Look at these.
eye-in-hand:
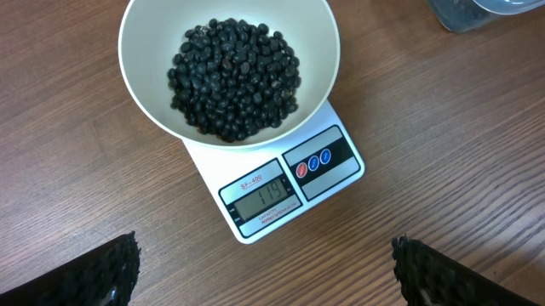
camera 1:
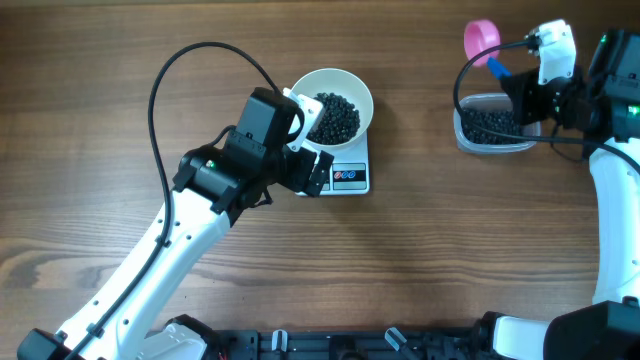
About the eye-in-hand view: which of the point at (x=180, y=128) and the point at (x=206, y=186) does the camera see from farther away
the point at (x=206, y=186)
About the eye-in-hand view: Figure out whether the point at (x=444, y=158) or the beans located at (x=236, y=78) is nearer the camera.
the beans located at (x=236, y=78)
